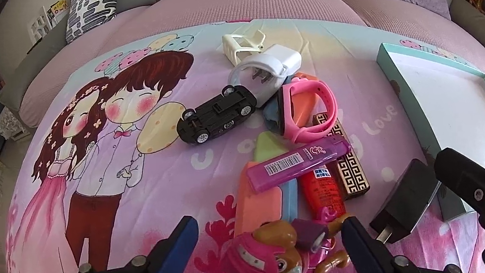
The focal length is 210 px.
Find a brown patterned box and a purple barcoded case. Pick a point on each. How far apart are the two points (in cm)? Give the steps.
Brown patterned box: pixel (348, 172), depth ≈ 15.2 cm
Purple barcoded case: pixel (269, 174), depth ≈ 13.5 cm
Offset across the image ≈ 6.1 cm
Depth offset = 15.2 − 13.5 = 1.7 cm
Total distance = √(offset across the image² + depth offset²) = √(6.1² + 1.7²) = 6.3 cm
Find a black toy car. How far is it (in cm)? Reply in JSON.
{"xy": [232, 107], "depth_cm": 17.5}
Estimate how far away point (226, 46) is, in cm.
22.7
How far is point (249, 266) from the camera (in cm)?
8.7
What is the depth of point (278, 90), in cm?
16.7
